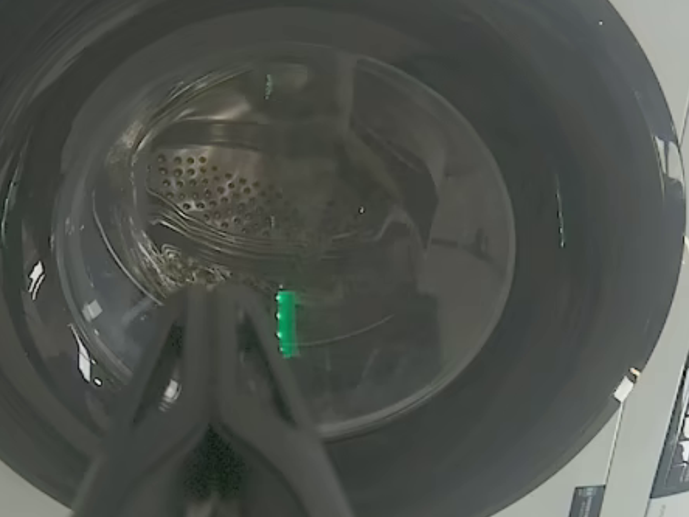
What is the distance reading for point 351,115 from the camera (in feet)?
1.58

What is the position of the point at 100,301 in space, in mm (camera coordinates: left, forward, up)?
(177, 539, -33)

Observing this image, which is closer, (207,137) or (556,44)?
(556,44)

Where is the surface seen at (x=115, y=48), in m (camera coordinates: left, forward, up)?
(0.126, 0.406, 0.116)

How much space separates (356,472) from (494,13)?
12.98 inches

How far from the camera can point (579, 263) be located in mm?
479

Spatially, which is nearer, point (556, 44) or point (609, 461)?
point (556, 44)

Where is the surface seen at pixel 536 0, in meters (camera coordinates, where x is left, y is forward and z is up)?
(-0.096, 0.394, 0.130)

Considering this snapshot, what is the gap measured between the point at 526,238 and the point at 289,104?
0.553 feet

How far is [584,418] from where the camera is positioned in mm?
521

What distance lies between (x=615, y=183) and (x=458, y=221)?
10.0 cm

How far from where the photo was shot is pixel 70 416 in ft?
1.69

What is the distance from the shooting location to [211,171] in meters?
0.51

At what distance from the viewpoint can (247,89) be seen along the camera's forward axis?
0.47 metres

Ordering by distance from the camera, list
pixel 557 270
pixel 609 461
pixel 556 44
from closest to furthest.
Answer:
1. pixel 556 44
2. pixel 557 270
3. pixel 609 461

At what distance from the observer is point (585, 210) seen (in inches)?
18.15

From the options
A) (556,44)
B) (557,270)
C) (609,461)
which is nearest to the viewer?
(556,44)

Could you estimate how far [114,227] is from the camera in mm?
523

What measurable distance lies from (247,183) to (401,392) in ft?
0.60

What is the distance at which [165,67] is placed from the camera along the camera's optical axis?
433 mm

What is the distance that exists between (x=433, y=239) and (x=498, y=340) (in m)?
0.08

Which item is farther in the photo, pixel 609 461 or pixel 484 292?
pixel 609 461

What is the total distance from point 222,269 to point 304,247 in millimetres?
61
